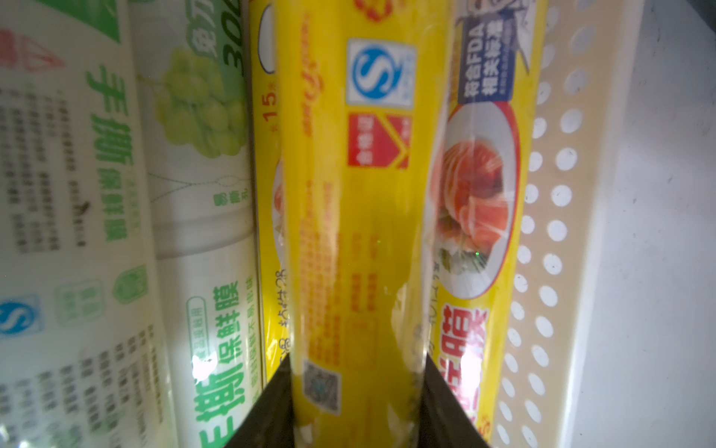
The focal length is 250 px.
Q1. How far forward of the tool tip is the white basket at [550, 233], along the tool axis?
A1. It's 0.043 m.

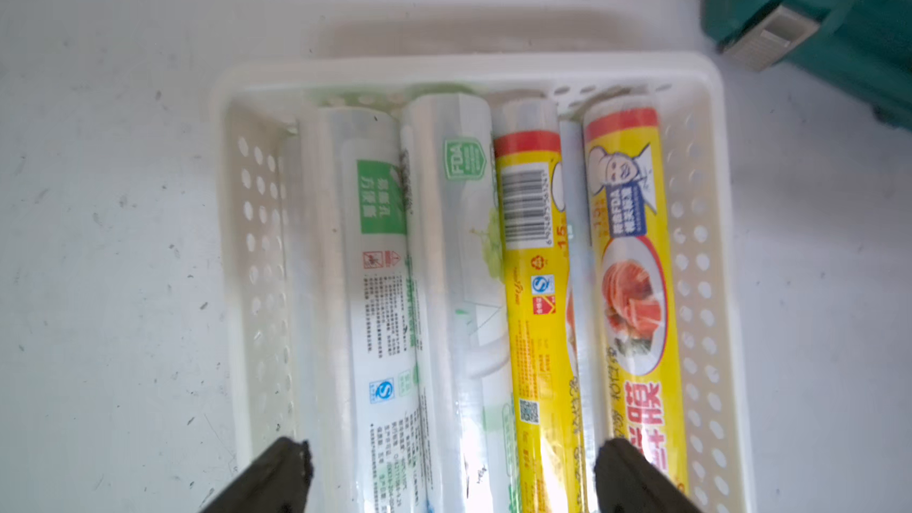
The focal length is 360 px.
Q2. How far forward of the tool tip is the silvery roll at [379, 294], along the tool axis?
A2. It's 0.073 m.

